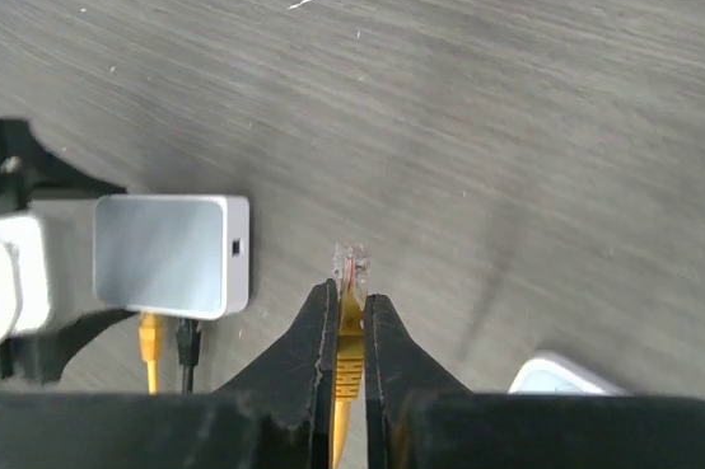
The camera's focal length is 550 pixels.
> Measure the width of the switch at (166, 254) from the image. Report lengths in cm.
7.2
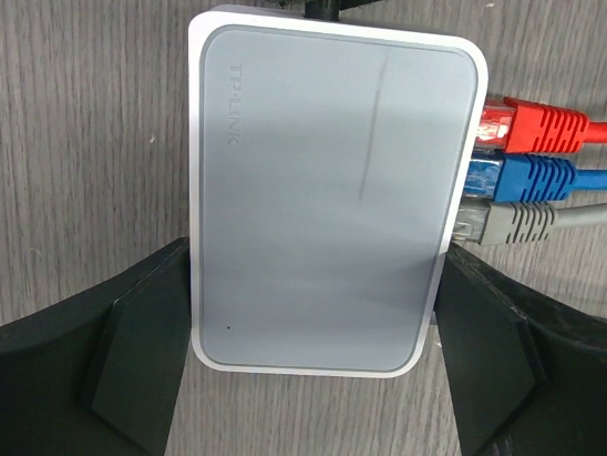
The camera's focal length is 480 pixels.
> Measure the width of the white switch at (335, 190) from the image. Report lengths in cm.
7.0
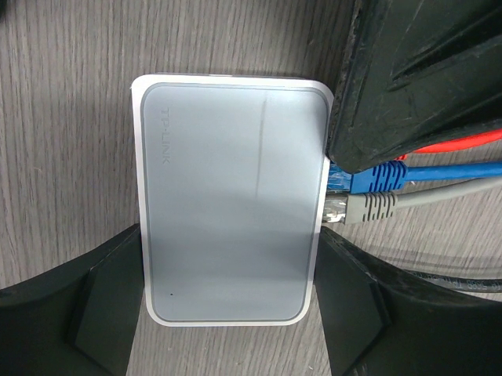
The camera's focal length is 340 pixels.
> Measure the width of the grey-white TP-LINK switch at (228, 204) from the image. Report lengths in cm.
6.8
